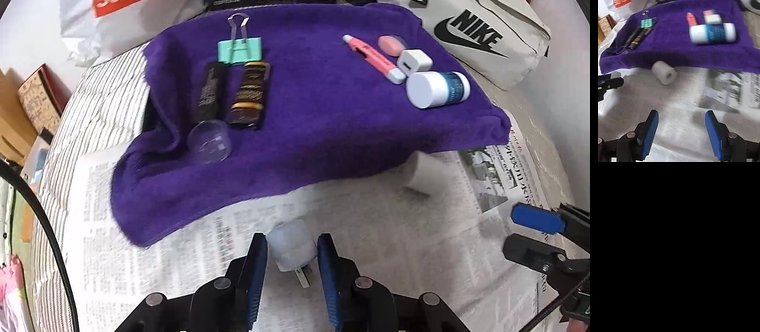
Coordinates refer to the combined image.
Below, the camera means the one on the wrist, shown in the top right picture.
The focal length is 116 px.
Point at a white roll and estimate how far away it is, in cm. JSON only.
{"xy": [664, 73], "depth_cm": 17.7}
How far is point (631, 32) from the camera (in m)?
0.31
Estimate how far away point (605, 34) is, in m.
0.72
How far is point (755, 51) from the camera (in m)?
0.13
